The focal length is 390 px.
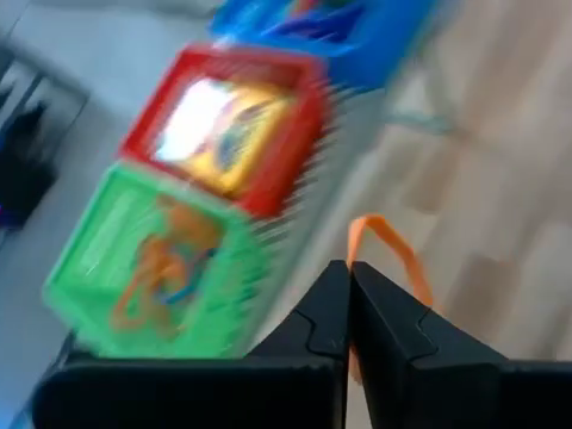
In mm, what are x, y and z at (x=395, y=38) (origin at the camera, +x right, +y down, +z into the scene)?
(73, -118, 255)

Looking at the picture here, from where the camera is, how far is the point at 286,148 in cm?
24.6

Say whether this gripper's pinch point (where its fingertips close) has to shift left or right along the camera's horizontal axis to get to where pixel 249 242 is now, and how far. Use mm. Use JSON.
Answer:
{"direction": "left", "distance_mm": 40}

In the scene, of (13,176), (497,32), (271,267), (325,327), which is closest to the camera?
(325,327)

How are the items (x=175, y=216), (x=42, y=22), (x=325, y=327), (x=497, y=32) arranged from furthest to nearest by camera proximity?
(x=42, y=22), (x=497, y=32), (x=175, y=216), (x=325, y=327)

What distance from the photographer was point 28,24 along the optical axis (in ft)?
10.662

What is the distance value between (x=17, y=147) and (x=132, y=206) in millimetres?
2776

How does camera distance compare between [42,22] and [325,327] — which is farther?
[42,22]

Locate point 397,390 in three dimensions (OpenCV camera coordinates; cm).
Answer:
(1.9, 2.9, 6.3)

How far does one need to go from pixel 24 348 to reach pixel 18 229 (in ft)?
2.653

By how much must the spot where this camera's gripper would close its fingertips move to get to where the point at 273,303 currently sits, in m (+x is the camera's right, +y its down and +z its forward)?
(-0.026, 0.041, 0.158)

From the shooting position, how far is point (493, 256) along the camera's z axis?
0.321 metres

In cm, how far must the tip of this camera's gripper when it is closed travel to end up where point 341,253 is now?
29.3

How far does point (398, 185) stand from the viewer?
0.392 meters

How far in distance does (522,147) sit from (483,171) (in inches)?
1.57

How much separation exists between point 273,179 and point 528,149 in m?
0.249

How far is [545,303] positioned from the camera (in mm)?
289

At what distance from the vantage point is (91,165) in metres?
2.224

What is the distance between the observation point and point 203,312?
0.230 m

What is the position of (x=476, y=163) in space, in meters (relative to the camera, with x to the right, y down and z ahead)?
(0.182, -0.049, 0.357)

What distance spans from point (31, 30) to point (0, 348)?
2487 millimetres

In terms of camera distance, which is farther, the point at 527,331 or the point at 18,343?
the point at 18,343

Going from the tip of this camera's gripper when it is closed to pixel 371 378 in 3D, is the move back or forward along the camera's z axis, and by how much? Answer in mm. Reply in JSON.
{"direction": "back", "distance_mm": 30}

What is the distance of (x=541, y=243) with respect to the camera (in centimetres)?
30.5

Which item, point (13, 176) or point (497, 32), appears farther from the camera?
point (13, 176)

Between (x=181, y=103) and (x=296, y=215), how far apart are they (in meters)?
0.132

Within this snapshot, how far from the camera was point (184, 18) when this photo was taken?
2.242 m
